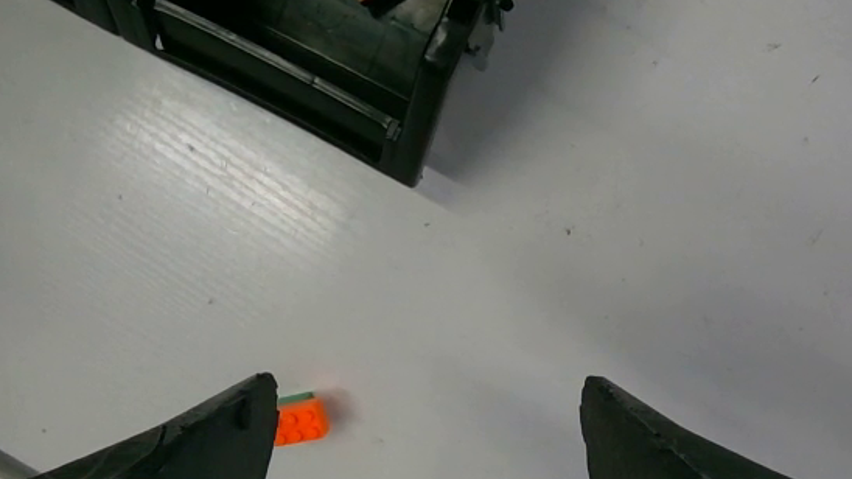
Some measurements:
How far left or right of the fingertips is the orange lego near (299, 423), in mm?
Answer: It comes to 61 millimeters left.
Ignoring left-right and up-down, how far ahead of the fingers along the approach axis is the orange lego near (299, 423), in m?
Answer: Something like 0.053 meters.
